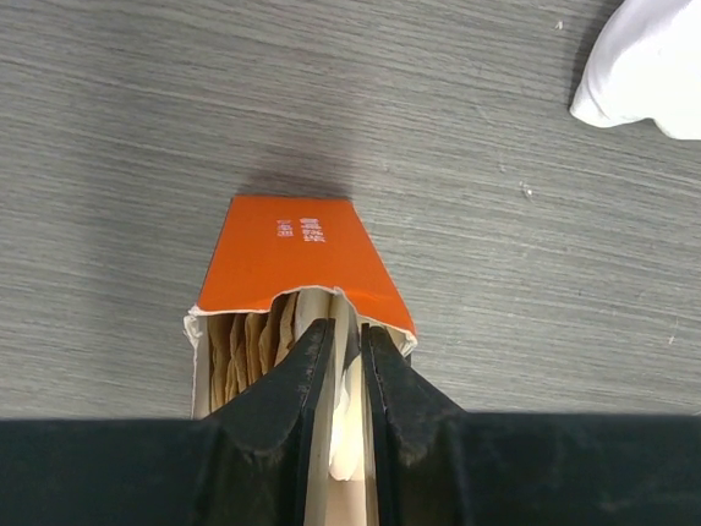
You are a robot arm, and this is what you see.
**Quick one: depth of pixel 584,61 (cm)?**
about 23.0 centimetres

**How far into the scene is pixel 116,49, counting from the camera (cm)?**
about 21.6 centimetres

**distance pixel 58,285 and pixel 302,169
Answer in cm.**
about 12.8 centimetres

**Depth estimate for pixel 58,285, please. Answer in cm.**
about 24.8 centimetres

